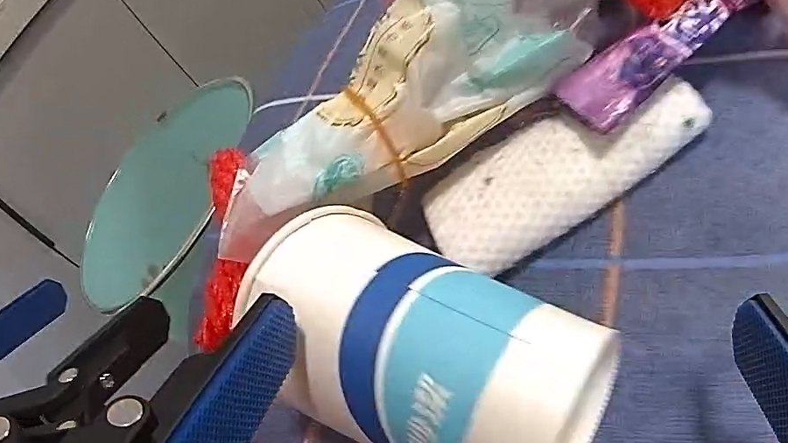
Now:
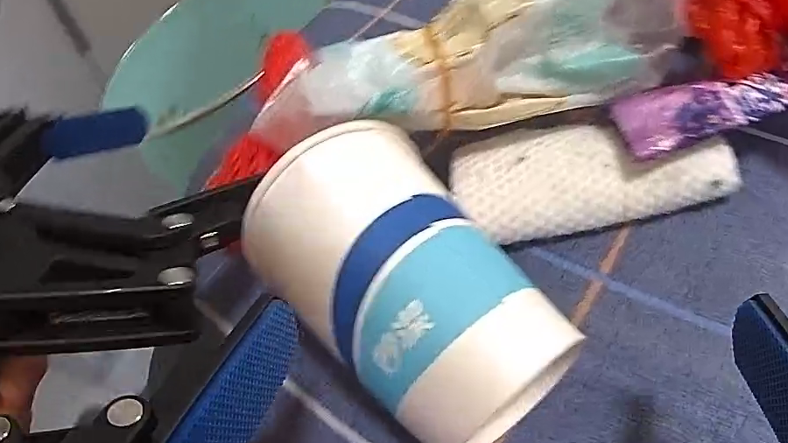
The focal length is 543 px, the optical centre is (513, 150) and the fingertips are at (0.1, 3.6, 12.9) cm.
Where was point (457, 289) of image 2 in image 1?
[463, 342]
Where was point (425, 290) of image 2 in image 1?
[432, 356]
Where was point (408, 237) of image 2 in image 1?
[393, 308]
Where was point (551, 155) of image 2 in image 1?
[516, 164]
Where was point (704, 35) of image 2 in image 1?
out of view
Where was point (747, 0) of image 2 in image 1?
out of view
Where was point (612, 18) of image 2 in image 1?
[521, 7]
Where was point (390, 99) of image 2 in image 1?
[336, 172]
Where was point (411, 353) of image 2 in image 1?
[444, 427]
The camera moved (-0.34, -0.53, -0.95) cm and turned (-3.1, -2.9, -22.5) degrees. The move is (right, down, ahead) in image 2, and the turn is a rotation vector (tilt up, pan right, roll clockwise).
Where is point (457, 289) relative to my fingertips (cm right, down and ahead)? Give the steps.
Same point in image 1: (463, 342)
Lens distortion: too large to triangulate
Estimated depth ≈ 12.6 cm
Right of the camera = (x − centre x) × depth / focal length = (457 − 513) × 12.6 / 543 = -1.3 cm
Down from the camera = (y − centre y) × depth / focal length = (289 − 150) × 12.6 / 543 = 3.2 cm
From the fingertips = (right, down, depth) − fingertips = (-1.3, 3.2, 12.6) − (0.1, 3.6, 12.9) = (-1.4, -0.4, -0.3) cm
Between the fingers? yes
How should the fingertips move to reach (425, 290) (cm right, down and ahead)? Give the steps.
Same point in image 1: (432, 356)
Lens distortion: too large to triangulate
Estimated depth ≈ 12.4 cm
Right of the camera = (x − centre x) × depth / focal length = (425 − 513) × 12.4 / 543 = -2.0 cm
Down from the camera = (y − centre y) × depth / focal length = (290 − 150) × 12.4 / 543 = 3.2 cm
From the fingertips = (right, down, depth) − fingertips = (-2.0, 3.2, 12.4) − (0.1, 3.6, 12.9) = (-2.1, -0.4, -0.5) cm
Between the fingers? maybe
